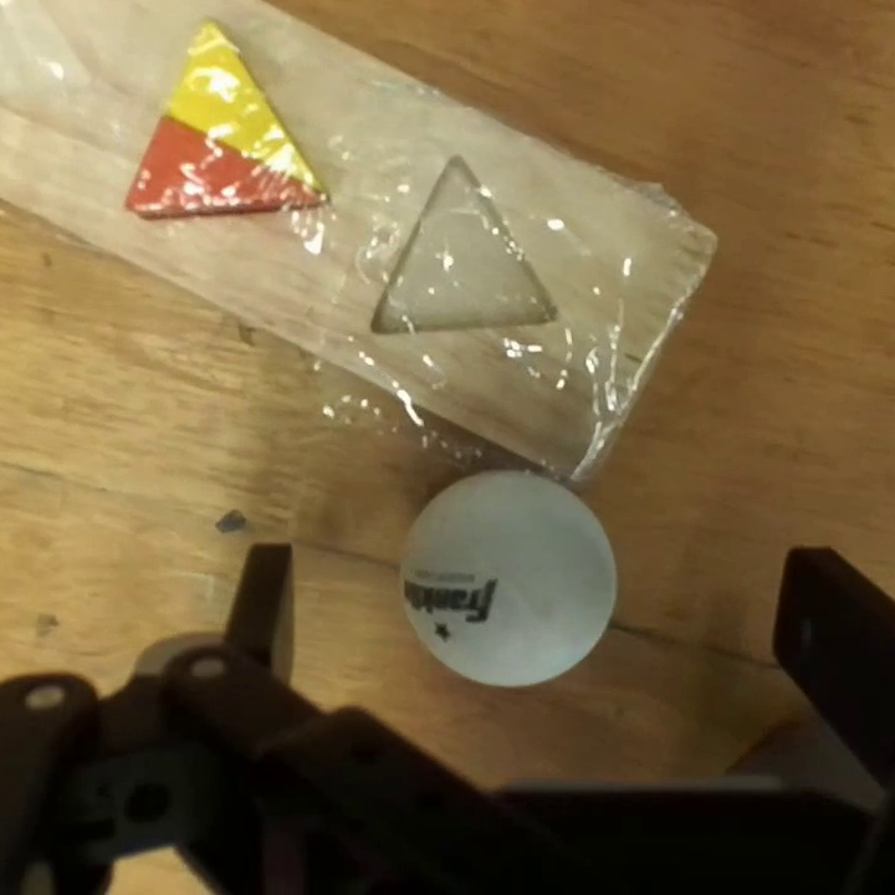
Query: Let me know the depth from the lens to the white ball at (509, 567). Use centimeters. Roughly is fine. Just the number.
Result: 15
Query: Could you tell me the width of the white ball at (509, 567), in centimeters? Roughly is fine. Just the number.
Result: 4
